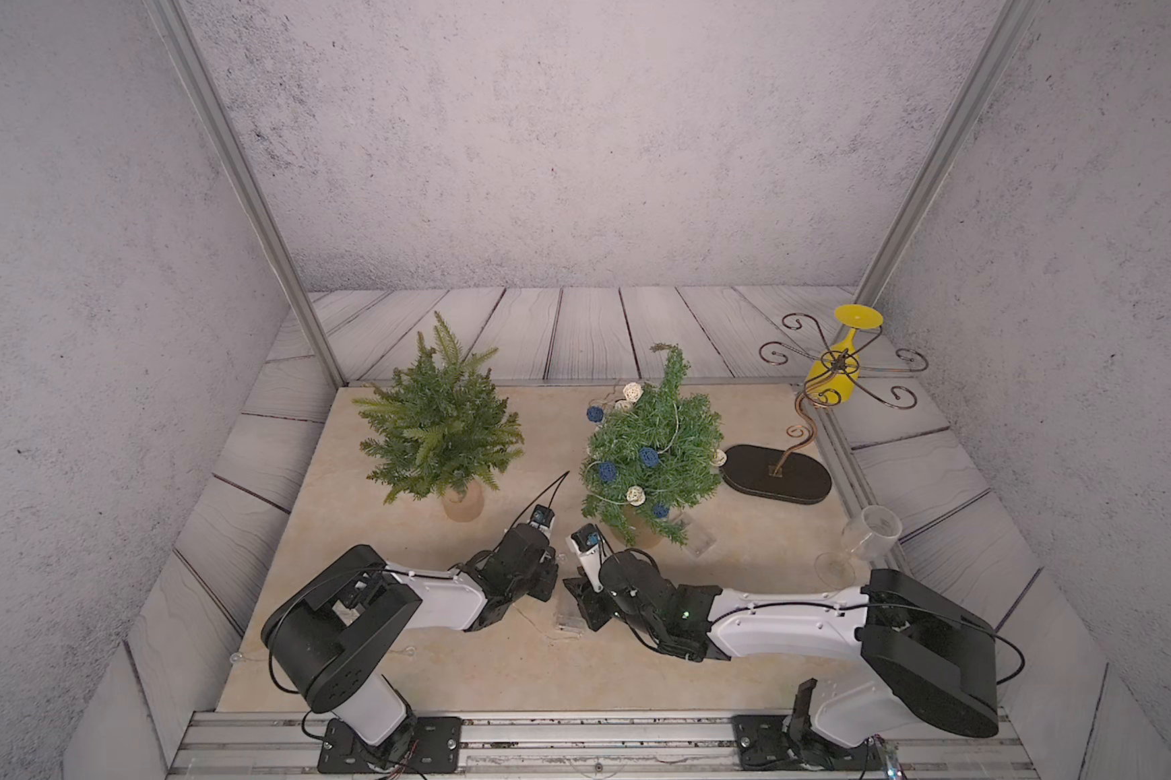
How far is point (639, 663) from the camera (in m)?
0.82
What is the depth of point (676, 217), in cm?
96.6
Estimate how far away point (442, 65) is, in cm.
78.3
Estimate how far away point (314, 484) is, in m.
1.06
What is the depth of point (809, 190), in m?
0.93
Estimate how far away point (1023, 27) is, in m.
0.72
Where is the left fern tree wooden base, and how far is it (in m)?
(463, 499), 0.974 m
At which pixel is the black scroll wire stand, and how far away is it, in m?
(839, 370), 0.823 m
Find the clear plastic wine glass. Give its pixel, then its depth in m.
(878, 527), 0.781 m
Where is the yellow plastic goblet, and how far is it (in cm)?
(833, 377), 84.0 cm
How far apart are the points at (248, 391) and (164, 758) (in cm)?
56.7
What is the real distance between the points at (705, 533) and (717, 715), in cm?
30.5
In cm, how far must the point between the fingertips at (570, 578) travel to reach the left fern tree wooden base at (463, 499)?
26.6
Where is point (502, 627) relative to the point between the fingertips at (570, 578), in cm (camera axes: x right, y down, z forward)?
-11.5, 9.4, 3.2
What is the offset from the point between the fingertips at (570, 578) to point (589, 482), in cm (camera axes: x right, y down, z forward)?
3.1, -15.8, -0.4
